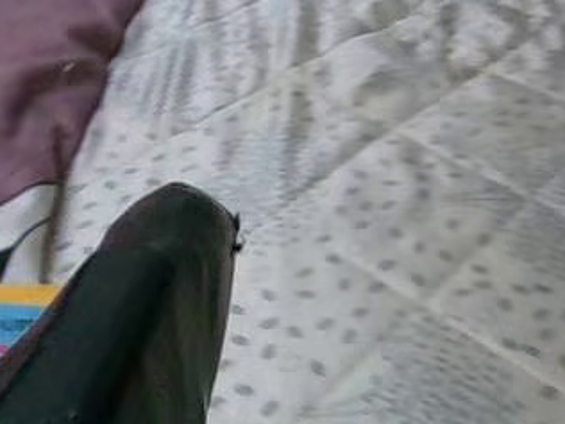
range point x=133, y=310 to point x=426, y=274 (millimeters): 301
range point x=297, y=237 to point x=530, y=415 (millimeters): 149
range point x=476, y=34 to point x=560, y=412 (millimeters): 314
